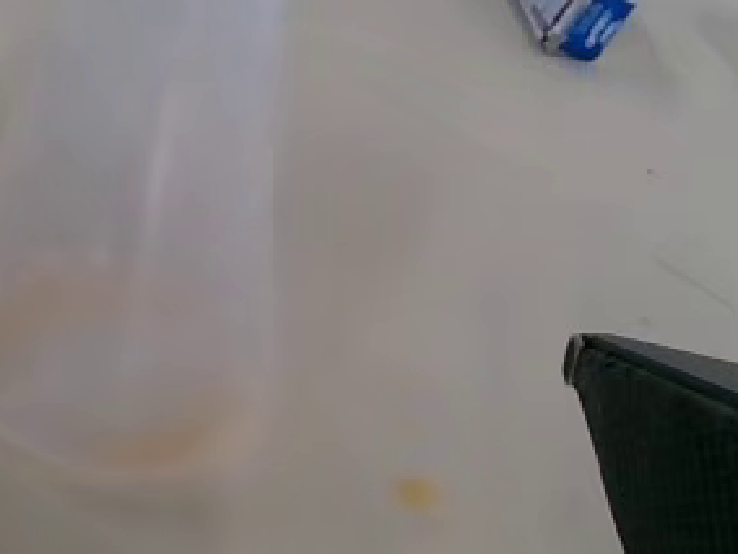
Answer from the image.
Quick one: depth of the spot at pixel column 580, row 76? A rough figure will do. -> 52 cm
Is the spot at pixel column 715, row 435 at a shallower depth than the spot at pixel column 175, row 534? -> Yes
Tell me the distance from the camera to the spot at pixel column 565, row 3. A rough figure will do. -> 52 cm
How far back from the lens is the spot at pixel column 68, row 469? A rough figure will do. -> 24 cm
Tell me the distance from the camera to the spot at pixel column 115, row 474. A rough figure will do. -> 24 cm
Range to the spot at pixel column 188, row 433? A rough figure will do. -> 26 cm
